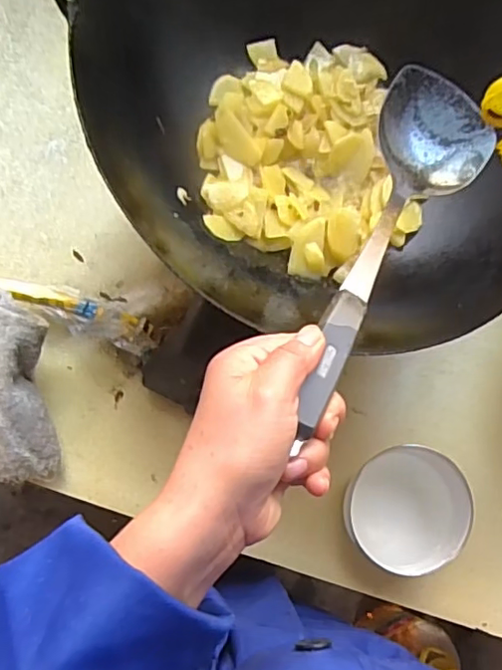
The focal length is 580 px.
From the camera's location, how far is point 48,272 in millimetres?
663

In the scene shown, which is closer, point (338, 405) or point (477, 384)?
point (338, 405)

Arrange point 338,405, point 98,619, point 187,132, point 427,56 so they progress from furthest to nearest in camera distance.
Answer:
point 427,56
point 187,132
point 338,405
point 98,619

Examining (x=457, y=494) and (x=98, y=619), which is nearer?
(x=98, y=619)

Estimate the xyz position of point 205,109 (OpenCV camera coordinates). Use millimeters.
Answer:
(-46, -207, 617)

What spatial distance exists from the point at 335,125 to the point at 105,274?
0.288 m

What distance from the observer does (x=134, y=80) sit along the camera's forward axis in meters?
0.552

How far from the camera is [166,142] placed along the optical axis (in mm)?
576

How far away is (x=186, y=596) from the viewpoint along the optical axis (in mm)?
269

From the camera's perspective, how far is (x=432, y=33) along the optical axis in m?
0.647

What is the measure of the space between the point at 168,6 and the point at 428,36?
257mm

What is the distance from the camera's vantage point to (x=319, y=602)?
1246mm

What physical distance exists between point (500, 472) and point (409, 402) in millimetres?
144

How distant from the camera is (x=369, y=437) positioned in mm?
686

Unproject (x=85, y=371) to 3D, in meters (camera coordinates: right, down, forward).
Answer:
(-0.186, 0.048, 0.639)

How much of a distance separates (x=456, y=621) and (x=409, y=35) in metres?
0.633

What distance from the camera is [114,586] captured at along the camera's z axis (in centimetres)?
24.2

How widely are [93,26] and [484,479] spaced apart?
0.613 m

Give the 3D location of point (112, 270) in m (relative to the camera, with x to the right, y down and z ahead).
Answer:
(-0.160, -0.064, 0.680)

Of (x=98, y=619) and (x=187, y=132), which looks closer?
(x=98, y=619)

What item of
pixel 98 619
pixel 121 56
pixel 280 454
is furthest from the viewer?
pixel 121 56

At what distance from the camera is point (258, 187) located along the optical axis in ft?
1.964

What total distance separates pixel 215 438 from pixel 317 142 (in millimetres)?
436
